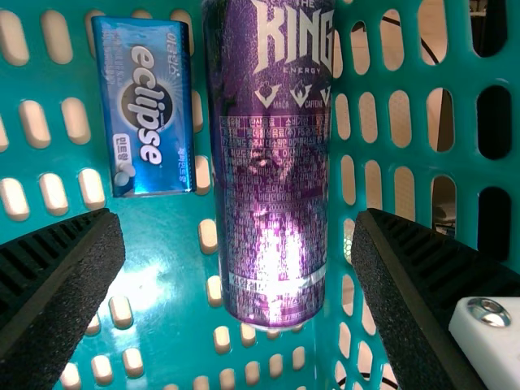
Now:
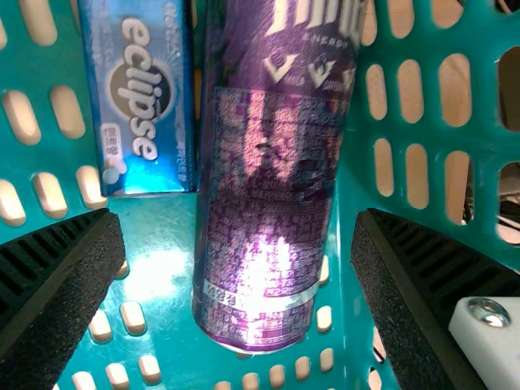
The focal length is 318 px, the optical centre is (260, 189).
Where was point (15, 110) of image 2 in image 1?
[28, 118]
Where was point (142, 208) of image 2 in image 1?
[136, 208]
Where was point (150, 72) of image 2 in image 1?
[155, 90]
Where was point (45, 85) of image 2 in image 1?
[58, 97]
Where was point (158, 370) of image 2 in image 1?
[140, 364]
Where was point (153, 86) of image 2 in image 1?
[157, 102]
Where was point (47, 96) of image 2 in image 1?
[59, 106]
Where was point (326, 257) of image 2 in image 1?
hidden
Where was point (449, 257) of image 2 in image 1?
on the gripper
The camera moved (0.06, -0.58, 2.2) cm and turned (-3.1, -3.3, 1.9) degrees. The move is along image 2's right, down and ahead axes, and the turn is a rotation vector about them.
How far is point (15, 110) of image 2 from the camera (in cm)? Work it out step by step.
Same point in image 1: (28, 118)
Lens distortion: small
Corrected for the turn = (28, 118) rotated by (3.1, 3.3, -1.9) degrees = (50, 110)
Parallax in x = 50 - 15 = 35 px
Pixels from centre = 50 - 260 = -210 px
Depth = (focal length × move right - pixels from centre × move ahead) / parallax = (318 × 0.06 - (-210) × 2.2) / 35 = (19.08 - (-462)) / 35 = 481.08 / 35 = 13.7 cm
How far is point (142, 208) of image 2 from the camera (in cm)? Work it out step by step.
Same point in image 1: (136, 208)
Lens distortion: small
Corrected for the turn = (136, 208) rotated by (3.1, 3.3, -1.9) degrees = (157, 194)
Parallax in x = 157 - 142 = 15 px
Pixels from centre = 157 - 260 = -103 px
Depth = (focal length × move right - pixels from centre × move ahead) / parallax = (318 × 0.06 - (-103) × 2.2) / 15 = (19.08 - (-226.6)) / 15 = 245.68 / 15 = 16.4 cm
